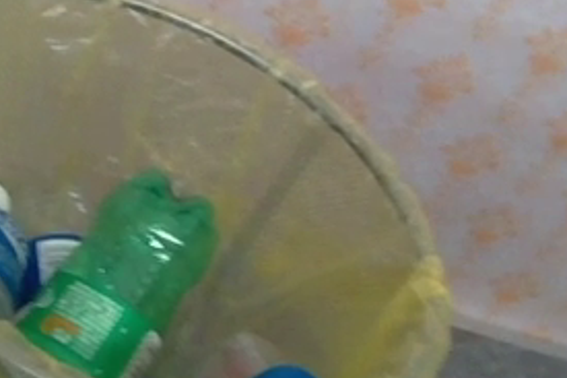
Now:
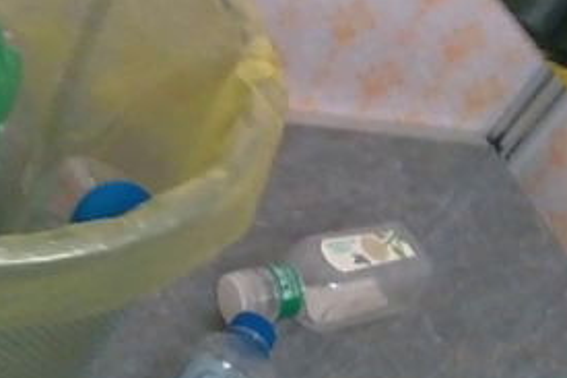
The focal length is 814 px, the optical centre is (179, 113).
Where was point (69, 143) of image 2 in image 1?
[226, 308]
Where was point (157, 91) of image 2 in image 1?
[322, 281]
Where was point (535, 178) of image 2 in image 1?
out of view
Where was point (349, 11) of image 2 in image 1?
[492, 216]
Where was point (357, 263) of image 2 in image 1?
out of view
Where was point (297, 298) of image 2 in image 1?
out of view
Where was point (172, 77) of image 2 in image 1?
[339, 271]
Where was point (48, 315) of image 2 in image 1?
out of view
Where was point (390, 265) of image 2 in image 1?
out of view
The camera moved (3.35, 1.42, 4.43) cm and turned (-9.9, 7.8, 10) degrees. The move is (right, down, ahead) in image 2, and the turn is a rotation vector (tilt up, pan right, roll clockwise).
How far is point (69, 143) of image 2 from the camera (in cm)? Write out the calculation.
In image 1: (226, 308)
Lens distortion: small
Without the rotation = (226, 308) rotated by (9.9, -7.8, -10) degrees = (136, 163)
Disparity in x = 136 − 69 = 67 px
Pixels from centre = 136 − 179 = -43 px
Depth = (focal length × move right − pixels from centre × move ahead) ÷ disparity = (814 × 3.35 − (-43) × 4.43) ÷ 67 = (2726.9 − (-190.49)) ÷ 67 = 2917.39 ÷ 67 = 43.5 cm
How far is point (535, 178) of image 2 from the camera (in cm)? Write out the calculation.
In image 1: out of view, so can't triangulate
Estimated depth ≈ 92.8 cm
